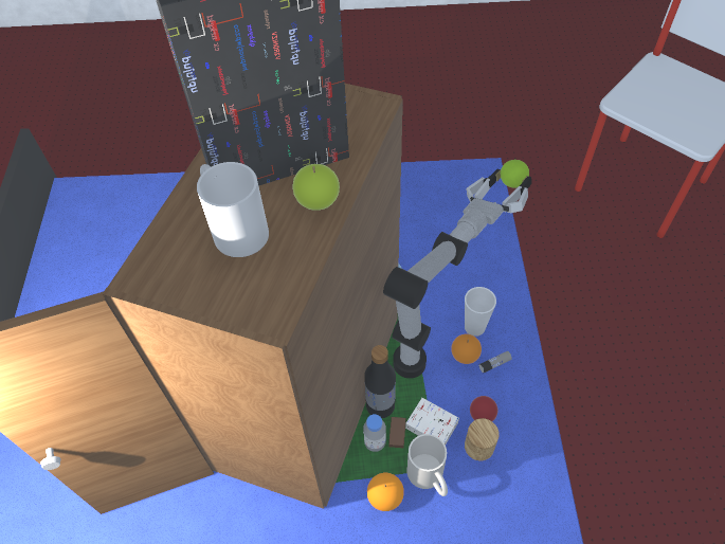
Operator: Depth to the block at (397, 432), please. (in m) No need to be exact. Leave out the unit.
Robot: 1.4
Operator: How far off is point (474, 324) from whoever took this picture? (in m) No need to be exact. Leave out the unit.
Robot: 1.5
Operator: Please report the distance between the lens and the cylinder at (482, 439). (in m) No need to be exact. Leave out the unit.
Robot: 1.3
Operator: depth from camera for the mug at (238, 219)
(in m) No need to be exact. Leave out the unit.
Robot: 0.8
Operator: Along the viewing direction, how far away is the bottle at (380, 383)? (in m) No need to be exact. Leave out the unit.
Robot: 1.3
